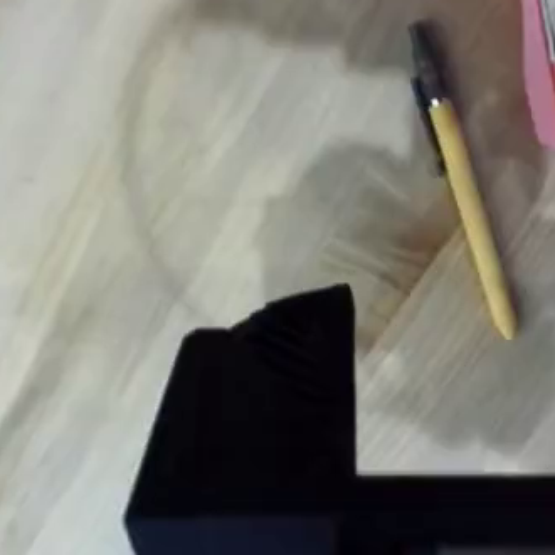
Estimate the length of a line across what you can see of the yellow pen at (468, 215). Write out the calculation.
Real size ≈ 14.3 cm
Edges: (415, 24), (503, 337)
Size in the image = sqrt((503 - 415)^2 + (337 - 24)^2) = 325 px
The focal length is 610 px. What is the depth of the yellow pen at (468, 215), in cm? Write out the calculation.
Depth = focal length * real size / size in the image = 610 * 14.3 / 325 = 26.8 cm
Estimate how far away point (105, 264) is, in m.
0.293
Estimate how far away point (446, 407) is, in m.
0.302
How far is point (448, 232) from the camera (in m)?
0.279
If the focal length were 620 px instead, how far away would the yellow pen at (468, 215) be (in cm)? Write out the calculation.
Depth = focal length * real size / size in the image = 620 * 14.3 / 325 = 27.3 cm
